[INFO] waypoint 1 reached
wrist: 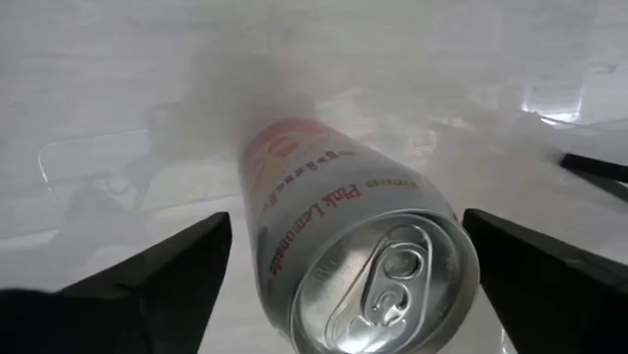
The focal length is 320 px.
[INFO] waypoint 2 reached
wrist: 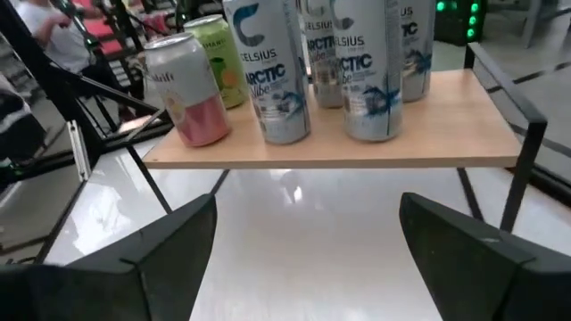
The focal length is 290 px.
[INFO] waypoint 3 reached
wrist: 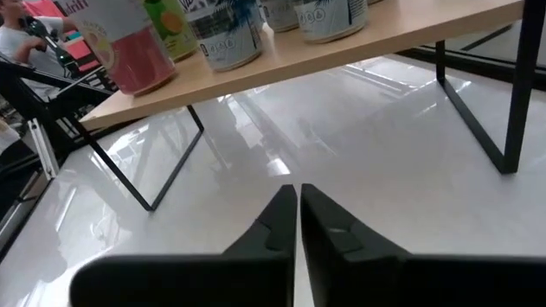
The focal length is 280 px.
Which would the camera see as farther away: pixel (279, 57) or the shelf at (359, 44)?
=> pixel (279, 57)
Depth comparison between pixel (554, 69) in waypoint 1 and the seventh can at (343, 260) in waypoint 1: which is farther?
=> pixel (554, 69) in waypoint 1
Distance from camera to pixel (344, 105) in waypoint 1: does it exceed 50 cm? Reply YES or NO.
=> NO
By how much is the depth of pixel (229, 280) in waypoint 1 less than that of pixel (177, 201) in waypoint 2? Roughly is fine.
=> 32 cm
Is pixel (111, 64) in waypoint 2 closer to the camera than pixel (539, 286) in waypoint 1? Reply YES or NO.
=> NO
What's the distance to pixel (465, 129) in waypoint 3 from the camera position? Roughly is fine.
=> 31 cm
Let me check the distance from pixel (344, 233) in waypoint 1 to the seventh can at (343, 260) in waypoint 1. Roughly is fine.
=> 1 cm
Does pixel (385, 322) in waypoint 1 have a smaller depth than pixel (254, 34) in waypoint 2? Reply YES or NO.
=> YES
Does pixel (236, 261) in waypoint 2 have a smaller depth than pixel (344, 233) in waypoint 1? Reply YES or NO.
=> NO
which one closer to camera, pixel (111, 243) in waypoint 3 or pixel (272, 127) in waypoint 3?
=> pixel (111, 243) in waypoint 3
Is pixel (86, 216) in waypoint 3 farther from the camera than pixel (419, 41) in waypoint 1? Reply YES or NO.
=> YES
